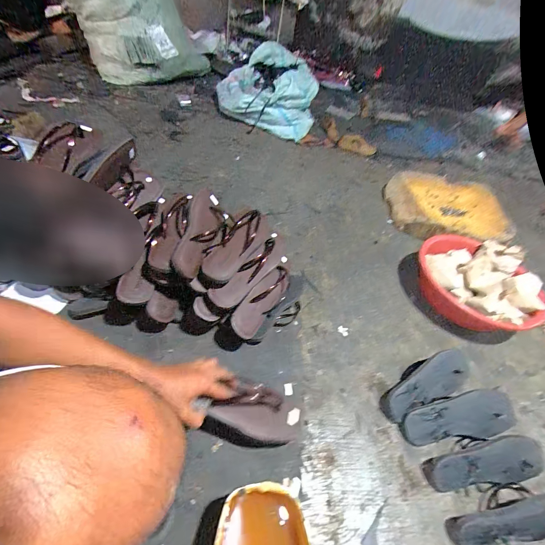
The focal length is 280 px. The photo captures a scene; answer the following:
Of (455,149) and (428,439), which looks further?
(455,149)

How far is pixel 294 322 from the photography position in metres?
0.737

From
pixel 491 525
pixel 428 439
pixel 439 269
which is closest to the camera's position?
pixel 491 525

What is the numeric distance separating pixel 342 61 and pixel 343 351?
2.399 meters

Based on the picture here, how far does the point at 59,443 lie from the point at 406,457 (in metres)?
0.642

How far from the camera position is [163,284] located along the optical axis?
588mm

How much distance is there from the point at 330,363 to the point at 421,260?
0.459 meters

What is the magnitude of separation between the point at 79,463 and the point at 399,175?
143.4 centimetres

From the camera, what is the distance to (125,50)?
4.648ft

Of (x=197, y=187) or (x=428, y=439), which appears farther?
(x=197, y=187)

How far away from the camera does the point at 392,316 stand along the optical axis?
0.819m

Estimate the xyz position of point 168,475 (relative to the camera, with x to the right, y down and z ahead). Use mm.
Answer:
(-64, 124, 172)

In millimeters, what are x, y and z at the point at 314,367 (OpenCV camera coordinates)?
(99, 225, 668)

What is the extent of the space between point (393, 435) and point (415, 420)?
5.7 cm

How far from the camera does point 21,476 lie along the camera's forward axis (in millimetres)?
114

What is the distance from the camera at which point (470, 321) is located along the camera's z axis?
0.761m

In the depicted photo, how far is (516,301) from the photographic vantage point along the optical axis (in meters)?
0.776

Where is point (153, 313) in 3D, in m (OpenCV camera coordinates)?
(-0.249, 0.087, 0.587)

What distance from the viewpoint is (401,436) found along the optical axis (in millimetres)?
587

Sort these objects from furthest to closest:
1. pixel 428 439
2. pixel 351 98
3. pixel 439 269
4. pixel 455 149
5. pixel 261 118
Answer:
pixel 351 98 > pixel 455 149 > pixel 261 118 > pixel 439 269 > pixel 428 439

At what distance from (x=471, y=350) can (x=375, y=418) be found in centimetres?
37.2

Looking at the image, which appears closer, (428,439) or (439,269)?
(428,439)

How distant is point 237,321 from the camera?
0.606 meters
